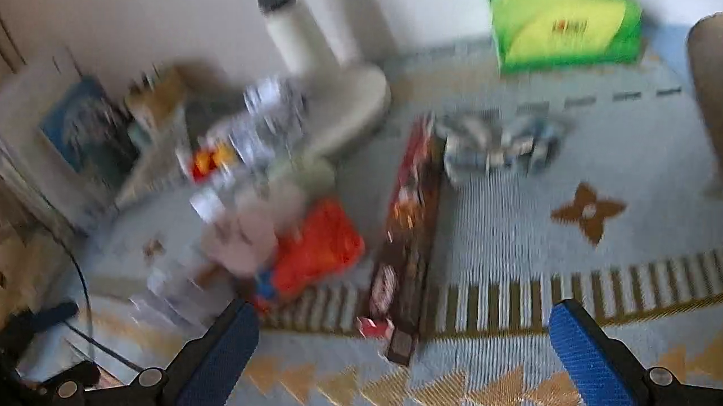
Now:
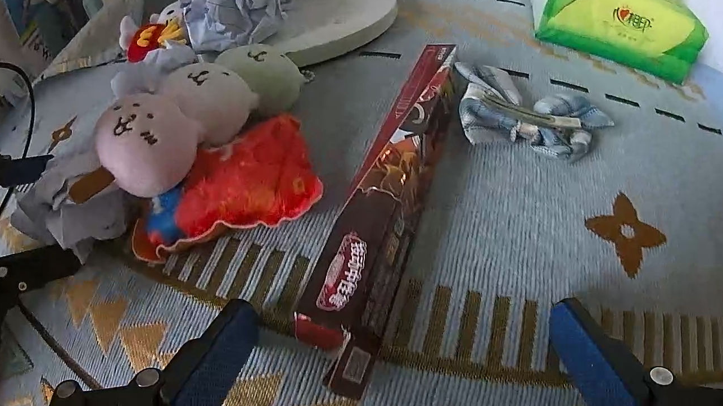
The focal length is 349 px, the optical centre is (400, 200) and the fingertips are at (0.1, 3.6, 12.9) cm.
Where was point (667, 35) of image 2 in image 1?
[605, 27]
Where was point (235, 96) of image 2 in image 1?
[292, 197]
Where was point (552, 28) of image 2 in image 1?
[511, 61]
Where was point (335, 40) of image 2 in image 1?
[350, 129]
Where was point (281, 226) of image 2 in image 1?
[342, 272]
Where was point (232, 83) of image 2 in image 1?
[287, 189]
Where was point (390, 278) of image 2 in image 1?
[416, 287]
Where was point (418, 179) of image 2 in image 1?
[423, 220]
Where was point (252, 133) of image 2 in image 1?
[309, 218]
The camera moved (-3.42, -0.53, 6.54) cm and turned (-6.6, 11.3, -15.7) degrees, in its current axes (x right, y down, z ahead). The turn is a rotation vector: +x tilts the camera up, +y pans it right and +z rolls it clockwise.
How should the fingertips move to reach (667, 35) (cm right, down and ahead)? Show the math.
Same point in image 1: (605, 27)
Lens distortion: too large to triangulate
Depth by eye ≈ 16.7 cm
Right of the camera ≈ 18.5 cm
Down from the camera ≈ -11.4 cm
From the fingertips = (right, down, depth) - fingertips = (18.5, -11.4, 16.7) - (0.1, 3.6, 12.9) = (18.4, -15.0, 3.8) cm
Between the fingers? no
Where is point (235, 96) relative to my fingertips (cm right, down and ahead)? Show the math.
Same point in image 1: (292, 197)
Lens distortion: too large to triangulate
Depth by eye ≈ 13.5 cm
Right of the camera ≈ -7.2 cm
Down from the camera ≈ -4.5 cm
From the fingertips = (right, down, depth) - fingertips = (-7.2, -4.5, 13.5) - (0.1, 3.6, 12.9) = (-7.3, -8.1, 0.6) cm
Between the fingers? no
